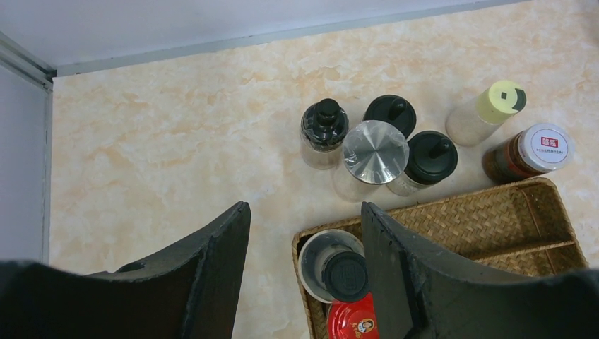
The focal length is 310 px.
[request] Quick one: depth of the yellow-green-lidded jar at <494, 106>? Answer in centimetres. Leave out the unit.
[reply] 37.6
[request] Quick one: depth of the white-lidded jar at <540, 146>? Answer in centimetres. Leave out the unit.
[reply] 37.5
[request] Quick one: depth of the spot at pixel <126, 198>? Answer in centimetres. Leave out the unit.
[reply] 46.0
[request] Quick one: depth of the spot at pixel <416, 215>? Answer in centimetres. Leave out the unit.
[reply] 45.0
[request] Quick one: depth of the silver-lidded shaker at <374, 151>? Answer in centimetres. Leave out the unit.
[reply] 31.4
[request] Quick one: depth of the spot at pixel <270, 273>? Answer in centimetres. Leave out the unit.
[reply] 43.3
